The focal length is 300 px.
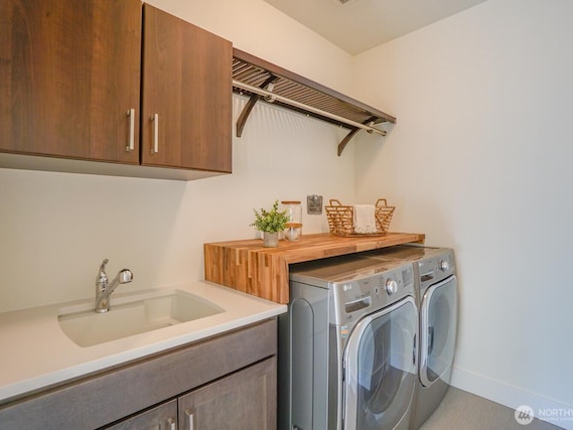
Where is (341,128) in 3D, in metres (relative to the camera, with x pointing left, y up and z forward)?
(-0.50, 0.78, 2.68)

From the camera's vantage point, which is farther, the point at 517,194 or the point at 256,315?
the point at 517,194

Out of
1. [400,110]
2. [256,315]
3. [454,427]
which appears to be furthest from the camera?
[400,110]

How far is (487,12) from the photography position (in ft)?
6.73

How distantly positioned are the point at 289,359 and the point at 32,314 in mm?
1063

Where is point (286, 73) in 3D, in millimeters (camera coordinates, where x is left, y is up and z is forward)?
(0, 799, 1673)

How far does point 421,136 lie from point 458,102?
333 mm

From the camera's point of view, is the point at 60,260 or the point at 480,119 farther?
the point at 480,119

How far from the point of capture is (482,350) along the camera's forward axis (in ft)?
6.82

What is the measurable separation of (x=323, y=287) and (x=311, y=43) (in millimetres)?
2066

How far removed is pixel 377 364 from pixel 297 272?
558 millimetres

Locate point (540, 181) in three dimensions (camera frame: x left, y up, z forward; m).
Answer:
(-1.58, 0.21, 1.85)

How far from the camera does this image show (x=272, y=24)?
212 cm

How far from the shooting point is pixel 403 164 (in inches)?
97.3

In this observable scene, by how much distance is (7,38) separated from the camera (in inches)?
34.6

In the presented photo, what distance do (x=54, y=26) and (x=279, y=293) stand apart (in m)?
1.24

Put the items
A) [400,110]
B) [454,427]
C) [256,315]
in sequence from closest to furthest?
[256,315] → [454,427] → [400,110]

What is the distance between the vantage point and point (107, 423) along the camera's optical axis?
33.3 inches

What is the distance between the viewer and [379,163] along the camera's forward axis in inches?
104

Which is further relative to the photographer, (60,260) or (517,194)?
(517,194)

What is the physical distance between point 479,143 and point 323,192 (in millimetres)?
1171

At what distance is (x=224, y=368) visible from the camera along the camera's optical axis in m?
1.11

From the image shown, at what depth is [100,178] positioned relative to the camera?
1392 mm
